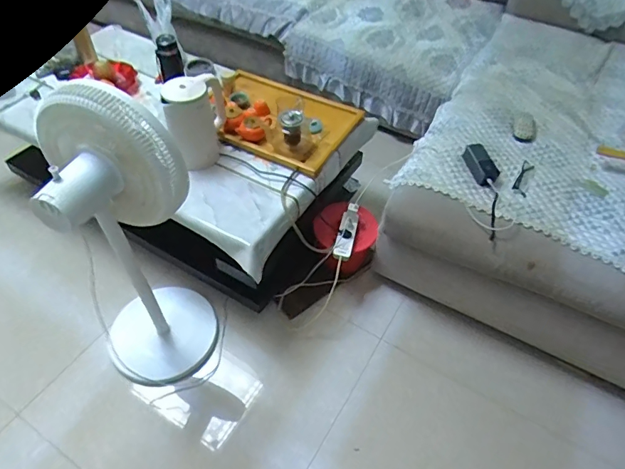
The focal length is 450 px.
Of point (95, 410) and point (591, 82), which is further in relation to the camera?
point (591, 82)

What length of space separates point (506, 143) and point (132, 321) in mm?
1294

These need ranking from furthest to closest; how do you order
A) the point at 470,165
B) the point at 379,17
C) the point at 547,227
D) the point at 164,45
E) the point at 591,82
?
1. the point at 379,17
2. the point at 591,82
3. the point at 164,45
4. the point at 470,165
5. the point at 547,227

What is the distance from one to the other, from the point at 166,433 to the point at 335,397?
50.2 cm

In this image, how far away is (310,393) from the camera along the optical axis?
1.388 m

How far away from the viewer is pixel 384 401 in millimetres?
1398

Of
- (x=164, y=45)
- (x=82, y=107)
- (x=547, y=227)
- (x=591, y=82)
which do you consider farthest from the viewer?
(x=591, y=82)

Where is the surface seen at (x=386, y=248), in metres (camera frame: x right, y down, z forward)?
(0.246, 0.046, 1.497)

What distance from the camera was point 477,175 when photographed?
134.4 cm

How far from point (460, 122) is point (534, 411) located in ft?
3.133

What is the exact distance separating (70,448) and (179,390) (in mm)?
318

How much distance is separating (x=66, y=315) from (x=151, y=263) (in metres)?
0.320

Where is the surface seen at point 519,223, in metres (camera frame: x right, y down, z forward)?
(0.578, -0.031, 1.252)

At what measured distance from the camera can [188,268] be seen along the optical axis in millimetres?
1510

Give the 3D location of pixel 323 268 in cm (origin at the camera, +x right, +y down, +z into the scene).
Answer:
(3.7, 11.4, 150.7)

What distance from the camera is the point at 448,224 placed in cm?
129.6

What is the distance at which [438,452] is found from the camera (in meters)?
1.297

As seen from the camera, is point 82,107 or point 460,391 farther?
point 460,391

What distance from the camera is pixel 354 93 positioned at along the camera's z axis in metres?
2.051

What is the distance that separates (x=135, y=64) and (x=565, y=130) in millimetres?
1592

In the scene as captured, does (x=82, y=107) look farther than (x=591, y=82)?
No

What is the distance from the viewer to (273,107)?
1.575 meters

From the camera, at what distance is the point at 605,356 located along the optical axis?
1282 millimetres
